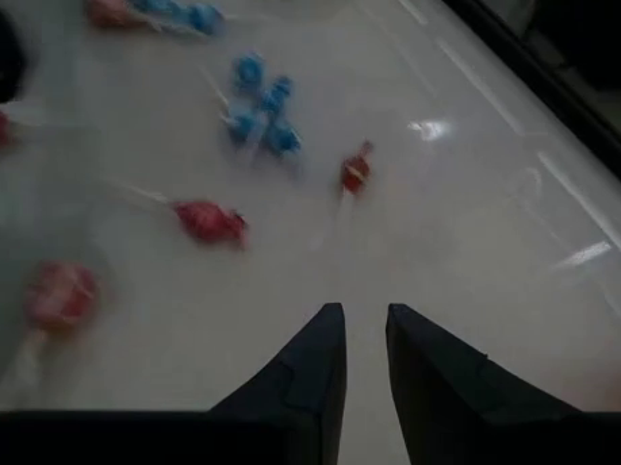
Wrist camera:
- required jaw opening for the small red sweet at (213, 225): 1 in
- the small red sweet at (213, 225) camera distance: 10 in
